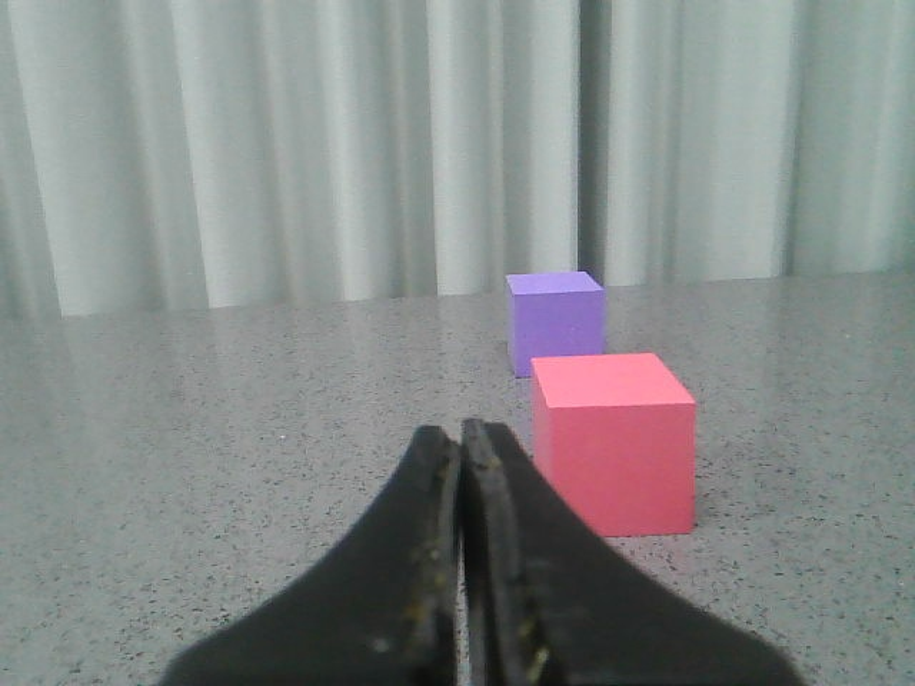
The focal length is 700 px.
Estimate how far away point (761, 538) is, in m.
0.30
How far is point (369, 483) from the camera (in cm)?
35.3
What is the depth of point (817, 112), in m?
0.72
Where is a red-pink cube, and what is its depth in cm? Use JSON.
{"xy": [615, 415], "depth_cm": 28.6}
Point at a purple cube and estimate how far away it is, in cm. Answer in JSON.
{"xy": [558, 306], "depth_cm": 47.3}
